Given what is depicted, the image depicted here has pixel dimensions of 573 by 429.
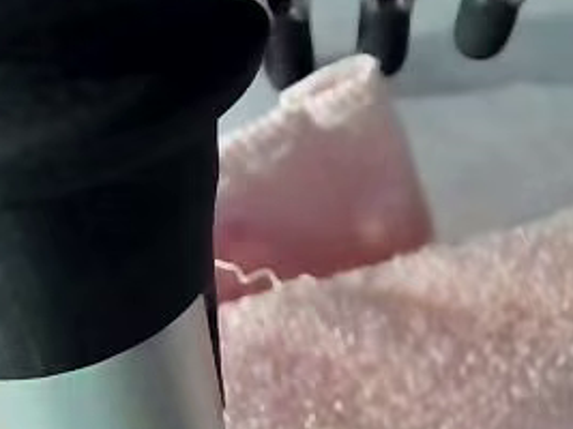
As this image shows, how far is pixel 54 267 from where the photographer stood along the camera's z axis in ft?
0.214

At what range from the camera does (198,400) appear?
0.283 feet

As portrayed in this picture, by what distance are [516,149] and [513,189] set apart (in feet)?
0.047

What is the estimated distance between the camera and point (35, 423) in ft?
0.253

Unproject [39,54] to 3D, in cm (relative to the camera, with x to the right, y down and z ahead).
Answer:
(-1.9, -1.3, 5.3)

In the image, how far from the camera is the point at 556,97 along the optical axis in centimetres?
21.8

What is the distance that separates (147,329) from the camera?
2.93 inches

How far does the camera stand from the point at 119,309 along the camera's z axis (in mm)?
71

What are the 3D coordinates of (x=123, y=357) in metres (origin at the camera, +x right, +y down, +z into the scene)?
(-0.017, 0.015, 0.075)

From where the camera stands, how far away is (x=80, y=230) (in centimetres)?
6.4

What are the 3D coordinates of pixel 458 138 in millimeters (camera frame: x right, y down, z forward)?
(58, -26, 211)

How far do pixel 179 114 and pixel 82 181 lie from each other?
0.40 inches

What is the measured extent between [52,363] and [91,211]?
1.9cm

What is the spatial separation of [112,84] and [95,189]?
1.1 centimetres

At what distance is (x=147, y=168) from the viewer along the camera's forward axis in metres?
0.063

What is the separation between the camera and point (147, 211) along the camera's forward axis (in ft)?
0.219

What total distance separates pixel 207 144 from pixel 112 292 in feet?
0.059
